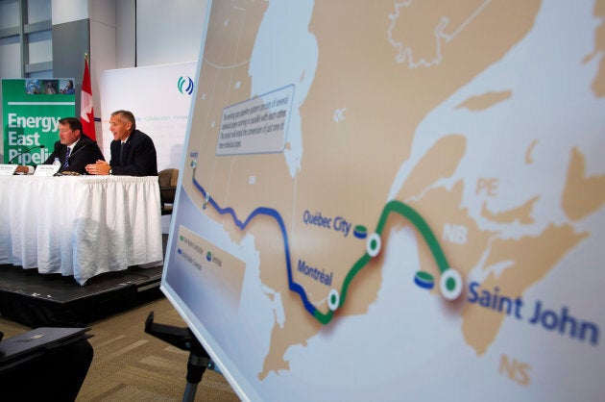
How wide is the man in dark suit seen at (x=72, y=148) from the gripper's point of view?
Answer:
0.57 metres
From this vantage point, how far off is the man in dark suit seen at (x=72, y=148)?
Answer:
4.58 metres
